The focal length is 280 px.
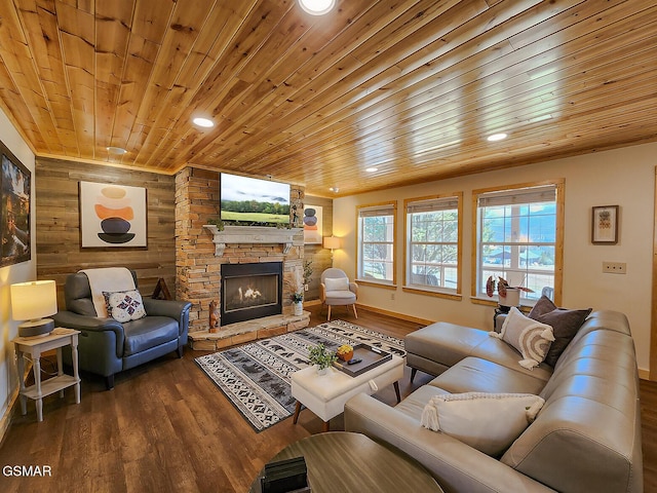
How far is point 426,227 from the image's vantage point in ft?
16.1

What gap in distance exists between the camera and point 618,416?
3.08ft

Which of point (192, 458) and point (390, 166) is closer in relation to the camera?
point (192, 458)

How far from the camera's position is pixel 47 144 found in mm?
3107

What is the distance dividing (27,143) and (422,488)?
14.5 feet

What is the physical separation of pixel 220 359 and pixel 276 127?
105 inches

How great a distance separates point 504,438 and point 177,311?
133 inches

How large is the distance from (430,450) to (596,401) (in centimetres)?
63

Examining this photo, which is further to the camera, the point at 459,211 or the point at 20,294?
the point at 459,211

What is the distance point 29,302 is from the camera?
219 centimetres

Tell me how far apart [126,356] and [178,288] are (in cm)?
149

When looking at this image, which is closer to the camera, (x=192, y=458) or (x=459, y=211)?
(x=192, y=458)

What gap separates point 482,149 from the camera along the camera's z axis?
10.6 ft

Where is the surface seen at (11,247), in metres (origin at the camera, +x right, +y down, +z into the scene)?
(-2.54, 0.00, 2.27)

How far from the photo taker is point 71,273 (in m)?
3.57

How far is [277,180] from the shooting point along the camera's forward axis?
15.5 feet

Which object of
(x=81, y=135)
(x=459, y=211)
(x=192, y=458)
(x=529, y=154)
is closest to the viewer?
(x=192, y=458)

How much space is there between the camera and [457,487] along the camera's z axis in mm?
1022

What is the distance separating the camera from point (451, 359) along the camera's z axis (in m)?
2.49

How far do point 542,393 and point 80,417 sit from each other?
326 centimetres

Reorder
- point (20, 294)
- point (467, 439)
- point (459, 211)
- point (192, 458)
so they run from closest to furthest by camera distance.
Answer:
point (467, 439)
point (192, 458)
point (20, 294)
point (459, 211)

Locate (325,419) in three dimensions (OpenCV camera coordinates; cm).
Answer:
(-2, 115, 187)

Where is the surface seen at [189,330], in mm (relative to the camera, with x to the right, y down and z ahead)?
(-1889, 1136, 3836)
